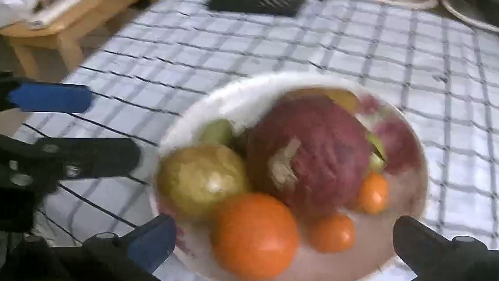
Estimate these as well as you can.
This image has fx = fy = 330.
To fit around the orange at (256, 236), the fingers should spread 0.05 m.
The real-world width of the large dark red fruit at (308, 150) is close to 0.07 m.
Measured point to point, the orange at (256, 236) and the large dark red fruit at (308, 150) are 0.05 m apart.
